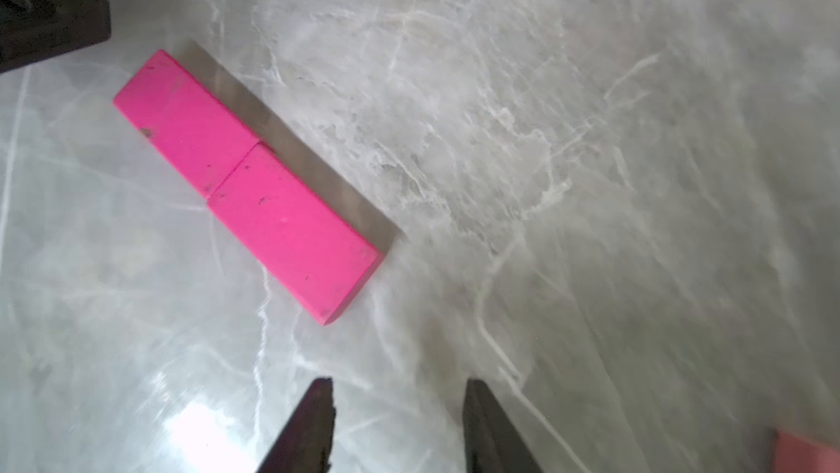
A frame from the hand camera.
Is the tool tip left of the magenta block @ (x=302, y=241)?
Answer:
no
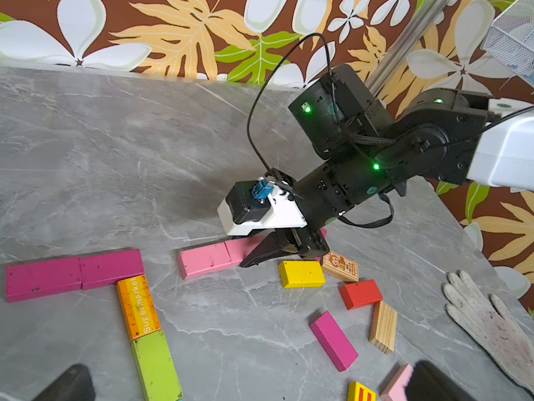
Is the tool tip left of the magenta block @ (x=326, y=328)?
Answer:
yes
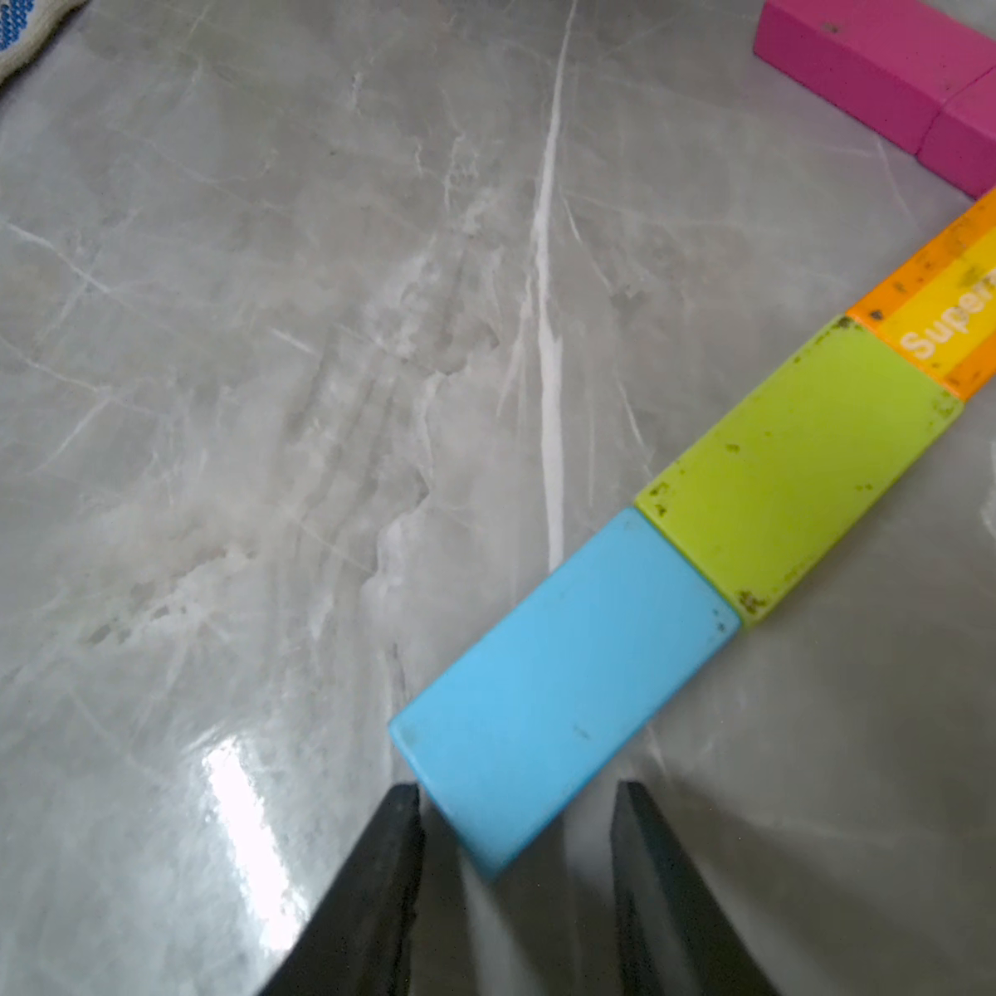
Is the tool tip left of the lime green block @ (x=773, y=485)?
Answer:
yes
